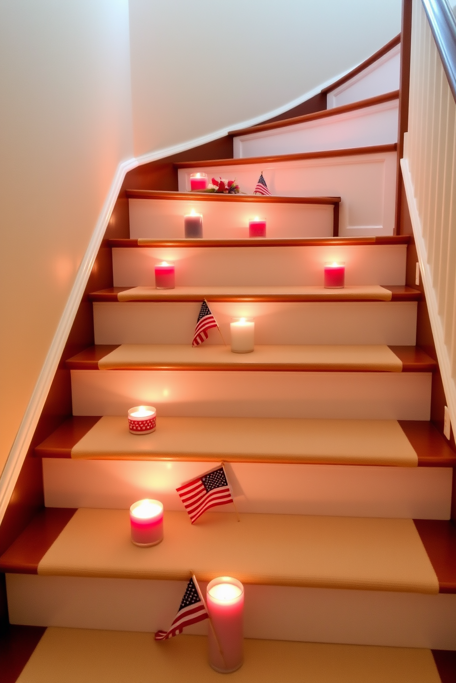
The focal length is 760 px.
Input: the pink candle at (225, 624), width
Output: About 7 centimeters.
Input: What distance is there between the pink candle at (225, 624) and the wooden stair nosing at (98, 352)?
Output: 83 centimeters or so.
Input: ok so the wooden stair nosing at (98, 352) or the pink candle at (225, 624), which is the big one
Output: The wooden stair nosing comes out bigger.
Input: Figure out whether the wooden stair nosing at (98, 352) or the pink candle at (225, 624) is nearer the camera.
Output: The pink candle.
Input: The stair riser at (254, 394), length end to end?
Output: I'd say 93 centimeters.
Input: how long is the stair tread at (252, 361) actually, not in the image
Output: Around 95 centimeters, longest side.
